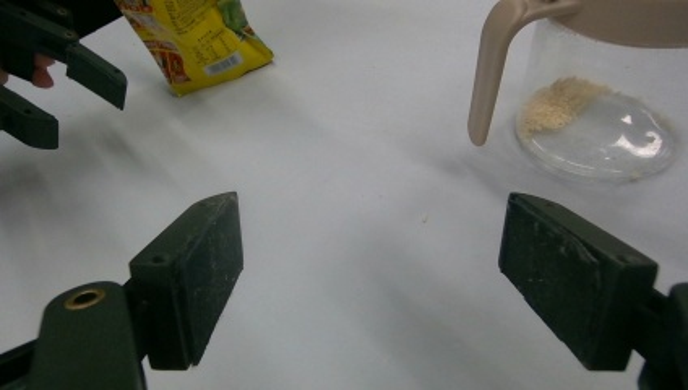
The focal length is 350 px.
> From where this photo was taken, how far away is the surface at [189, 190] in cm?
24.3 centimeters
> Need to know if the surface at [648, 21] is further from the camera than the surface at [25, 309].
no
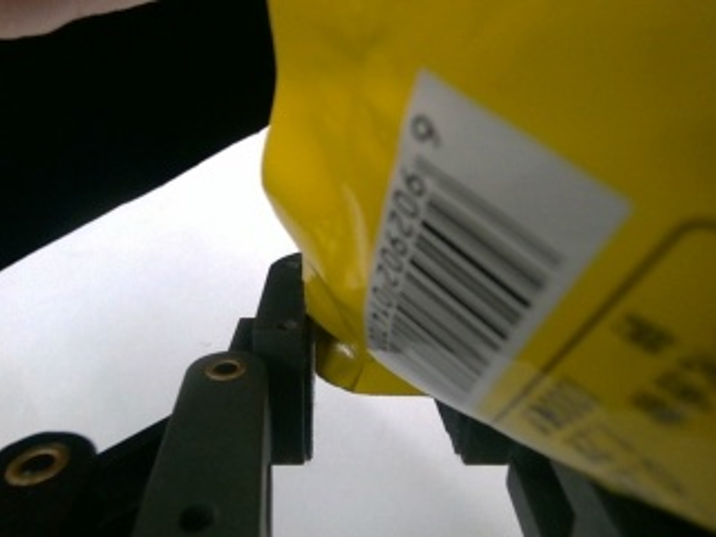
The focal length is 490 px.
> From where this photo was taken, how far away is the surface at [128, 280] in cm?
32.6 centimeters
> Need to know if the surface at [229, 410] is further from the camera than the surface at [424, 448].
no
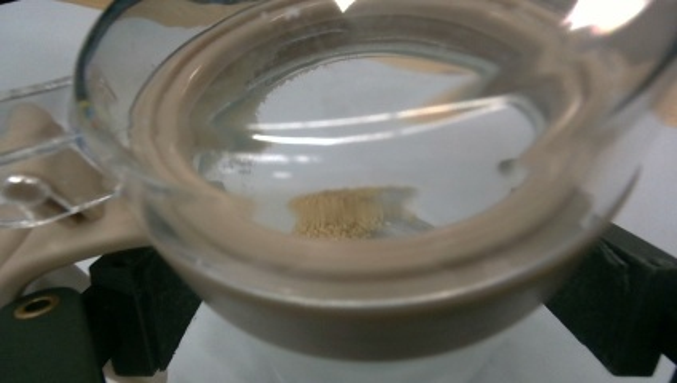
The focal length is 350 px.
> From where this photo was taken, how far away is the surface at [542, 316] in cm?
10.9 centimeters
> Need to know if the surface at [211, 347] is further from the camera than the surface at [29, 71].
no
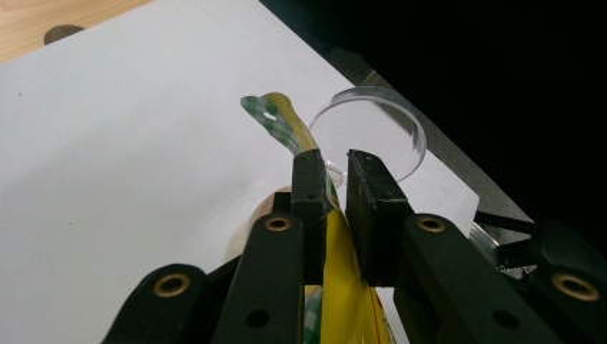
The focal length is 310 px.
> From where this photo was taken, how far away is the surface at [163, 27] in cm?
36.0 centimeters
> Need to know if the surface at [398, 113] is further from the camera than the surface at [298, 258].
yes
